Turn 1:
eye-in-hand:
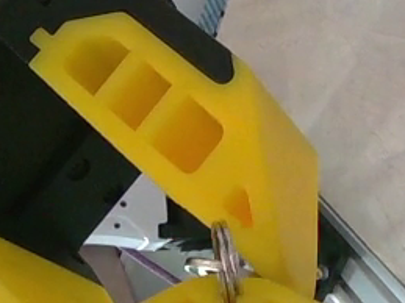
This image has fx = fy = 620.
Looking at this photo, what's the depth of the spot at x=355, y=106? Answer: 55.7 centimetres.
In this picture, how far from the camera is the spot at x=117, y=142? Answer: 10.9 centimetres.
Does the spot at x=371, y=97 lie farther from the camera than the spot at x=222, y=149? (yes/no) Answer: Yes.
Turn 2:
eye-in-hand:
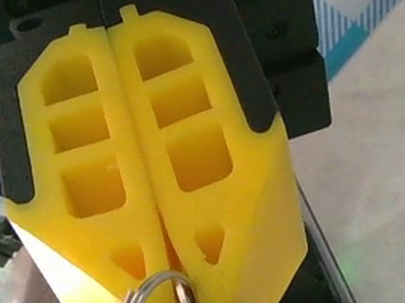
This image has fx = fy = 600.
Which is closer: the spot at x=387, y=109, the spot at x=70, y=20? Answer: The spot at x=70, y=20.
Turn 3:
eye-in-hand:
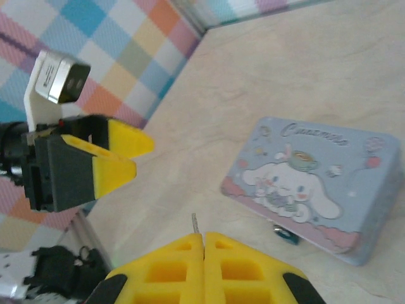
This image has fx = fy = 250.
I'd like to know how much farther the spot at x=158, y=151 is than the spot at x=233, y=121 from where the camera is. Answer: 13.2 centimetres.
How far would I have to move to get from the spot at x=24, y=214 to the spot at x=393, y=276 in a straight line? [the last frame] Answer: 82.1 centimetres.
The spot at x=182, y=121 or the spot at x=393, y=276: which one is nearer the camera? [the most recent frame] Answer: The spot at x=393, y=276.
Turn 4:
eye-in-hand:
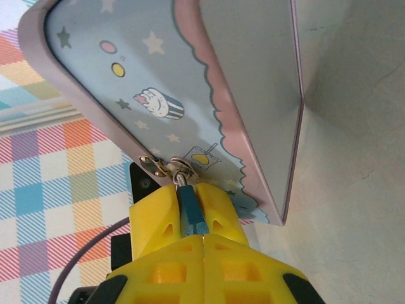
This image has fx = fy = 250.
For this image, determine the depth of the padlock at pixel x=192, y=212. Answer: 11.0 centimetres.
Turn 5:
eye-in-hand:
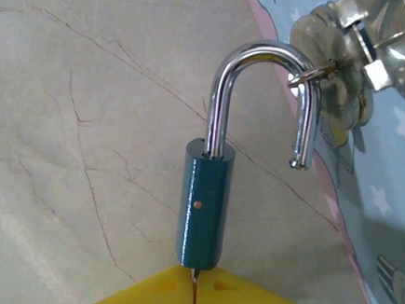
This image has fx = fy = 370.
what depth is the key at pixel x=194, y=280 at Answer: 8.3 centimetres.
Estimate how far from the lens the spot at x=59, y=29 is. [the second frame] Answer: 12.3 centimetres.
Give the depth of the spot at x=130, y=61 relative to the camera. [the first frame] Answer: 11.2 centimetres.
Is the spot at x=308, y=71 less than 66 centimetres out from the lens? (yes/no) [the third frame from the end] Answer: Yes.
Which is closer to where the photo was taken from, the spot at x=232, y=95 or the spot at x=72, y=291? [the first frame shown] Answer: The spot at x=232, y=95.
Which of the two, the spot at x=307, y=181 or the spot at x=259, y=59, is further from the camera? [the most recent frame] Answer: The spot at x=307, y=181.
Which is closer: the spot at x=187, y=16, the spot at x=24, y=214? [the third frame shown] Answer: The spot at x=24, y=214.
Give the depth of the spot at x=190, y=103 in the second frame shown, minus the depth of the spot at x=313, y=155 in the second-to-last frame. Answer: -12.3 centimetres.
